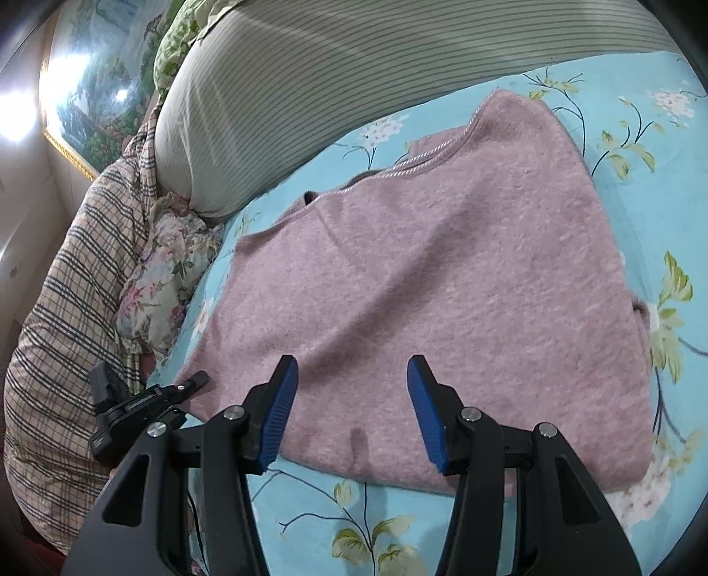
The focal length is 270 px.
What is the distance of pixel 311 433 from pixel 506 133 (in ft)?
0.904

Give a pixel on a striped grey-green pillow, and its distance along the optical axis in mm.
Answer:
(310, 75), 312 mm

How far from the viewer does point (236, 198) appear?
570 mm

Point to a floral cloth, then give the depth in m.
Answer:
(168, 270), 0.568 m

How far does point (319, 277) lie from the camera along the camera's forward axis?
226mm

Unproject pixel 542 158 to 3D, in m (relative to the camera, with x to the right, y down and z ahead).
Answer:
(0.138, -0.096, 0.142)

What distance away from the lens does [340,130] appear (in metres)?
0.388

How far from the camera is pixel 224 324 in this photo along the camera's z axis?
292mm

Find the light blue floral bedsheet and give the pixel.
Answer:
[655, 213]

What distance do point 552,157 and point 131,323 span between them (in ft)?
2.682

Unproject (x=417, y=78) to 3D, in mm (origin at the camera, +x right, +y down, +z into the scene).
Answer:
(94, -299, 285)

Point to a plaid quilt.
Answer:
(67, 310)

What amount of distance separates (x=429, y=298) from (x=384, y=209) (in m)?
0.096

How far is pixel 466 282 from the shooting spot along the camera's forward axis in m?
0.149

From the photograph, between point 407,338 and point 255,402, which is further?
point 407,338

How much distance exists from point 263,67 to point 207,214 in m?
0.456

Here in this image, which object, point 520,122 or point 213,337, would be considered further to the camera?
point 213,337

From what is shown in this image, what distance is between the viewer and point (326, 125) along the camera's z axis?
0.385 metres

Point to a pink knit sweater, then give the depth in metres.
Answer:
(443, 266), 0.164 metres

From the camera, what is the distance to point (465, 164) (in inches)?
7.47

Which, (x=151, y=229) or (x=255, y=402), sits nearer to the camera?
(x=255, y=402)

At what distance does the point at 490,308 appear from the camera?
0.428 ft
